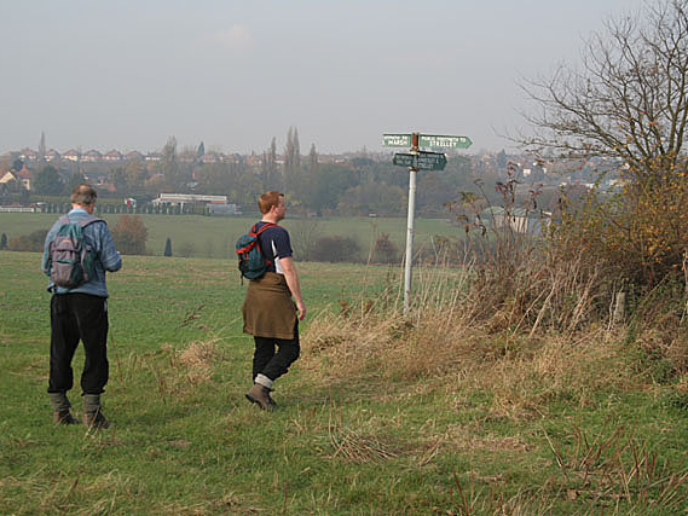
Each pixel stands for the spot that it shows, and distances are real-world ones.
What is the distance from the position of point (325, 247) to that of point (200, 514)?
5192 centimetres

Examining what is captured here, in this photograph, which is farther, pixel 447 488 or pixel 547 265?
pixel 547 265

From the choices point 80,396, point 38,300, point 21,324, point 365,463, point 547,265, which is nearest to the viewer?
point 365,463

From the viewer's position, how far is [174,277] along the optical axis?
143 feet

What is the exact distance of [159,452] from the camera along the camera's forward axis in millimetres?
4965

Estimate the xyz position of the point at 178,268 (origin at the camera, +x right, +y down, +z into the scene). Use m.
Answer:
(-11.30, 0.74, 49.32)

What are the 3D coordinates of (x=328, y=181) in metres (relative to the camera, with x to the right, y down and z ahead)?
(-1.65, -7.98, 76.11)

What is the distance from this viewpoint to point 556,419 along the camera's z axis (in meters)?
6.05

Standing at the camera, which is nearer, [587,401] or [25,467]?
[25,467]

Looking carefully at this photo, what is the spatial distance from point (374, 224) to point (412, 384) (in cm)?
358

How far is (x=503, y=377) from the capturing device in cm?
706

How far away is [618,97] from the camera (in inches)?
487

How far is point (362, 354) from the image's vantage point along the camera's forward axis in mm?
8334

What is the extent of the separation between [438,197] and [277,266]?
20.0 meters

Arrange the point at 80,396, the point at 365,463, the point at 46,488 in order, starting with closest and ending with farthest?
the point at 46,488, the point at 365,463, the point at 80,396

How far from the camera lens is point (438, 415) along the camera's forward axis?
20.3ft

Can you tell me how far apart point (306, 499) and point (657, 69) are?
10359mm

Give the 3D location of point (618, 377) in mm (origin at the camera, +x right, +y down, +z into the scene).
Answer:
(2684, 1171, 7158)

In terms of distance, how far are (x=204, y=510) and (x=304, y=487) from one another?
750mm

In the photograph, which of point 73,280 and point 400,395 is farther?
point 400,395

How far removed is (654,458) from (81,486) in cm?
327

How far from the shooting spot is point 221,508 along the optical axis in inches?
154

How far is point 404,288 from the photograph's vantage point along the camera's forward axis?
1007 cm
